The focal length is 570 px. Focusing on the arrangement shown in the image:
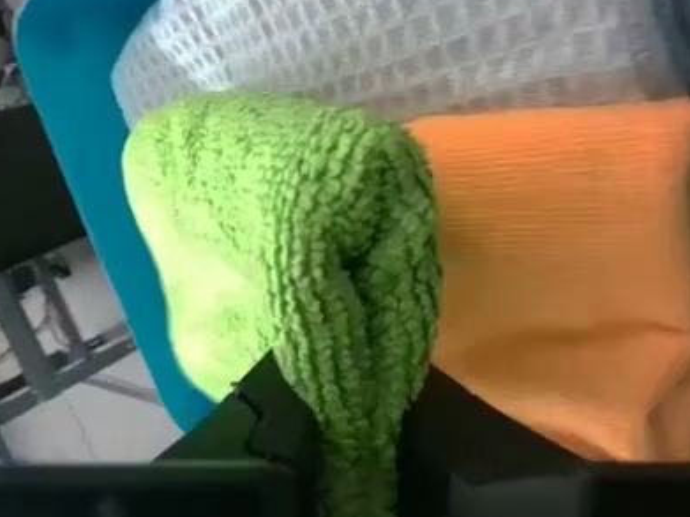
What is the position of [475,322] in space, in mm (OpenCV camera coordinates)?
(32, 16, 146)

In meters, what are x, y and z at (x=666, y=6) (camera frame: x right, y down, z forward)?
(0.059, -0.047, 0.111)

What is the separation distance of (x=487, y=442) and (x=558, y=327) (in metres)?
0.076

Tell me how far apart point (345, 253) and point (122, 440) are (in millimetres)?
3641

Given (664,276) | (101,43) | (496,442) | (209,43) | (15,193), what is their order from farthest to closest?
(15,193), (101,43), (209,43), (664,276), (496,442)

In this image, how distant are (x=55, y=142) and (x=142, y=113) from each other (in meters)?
0.038

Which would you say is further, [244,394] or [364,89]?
[364,89]

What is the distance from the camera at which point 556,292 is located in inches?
5.11

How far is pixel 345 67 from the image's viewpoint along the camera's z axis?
0.501ft

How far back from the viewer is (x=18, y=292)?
246.2 cm

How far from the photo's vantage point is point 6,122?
81.69 inches

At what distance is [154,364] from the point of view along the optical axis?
0.245 m

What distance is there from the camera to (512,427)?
0.223 feet

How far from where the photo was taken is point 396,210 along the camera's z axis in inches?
2.92

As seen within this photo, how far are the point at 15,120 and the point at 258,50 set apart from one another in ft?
7.742

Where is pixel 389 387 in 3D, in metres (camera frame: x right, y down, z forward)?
(0.005, 0.017, 0.075)

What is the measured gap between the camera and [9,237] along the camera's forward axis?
2035 millimetres

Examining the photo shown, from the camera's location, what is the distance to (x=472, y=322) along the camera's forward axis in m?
0.147

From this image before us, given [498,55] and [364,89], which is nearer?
[498,55]

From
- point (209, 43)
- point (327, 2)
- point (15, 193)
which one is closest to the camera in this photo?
point (327, 2)

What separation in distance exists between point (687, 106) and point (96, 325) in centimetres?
307.7

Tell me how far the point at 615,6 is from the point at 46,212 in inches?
93.56

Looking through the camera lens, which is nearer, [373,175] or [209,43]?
[373,175]
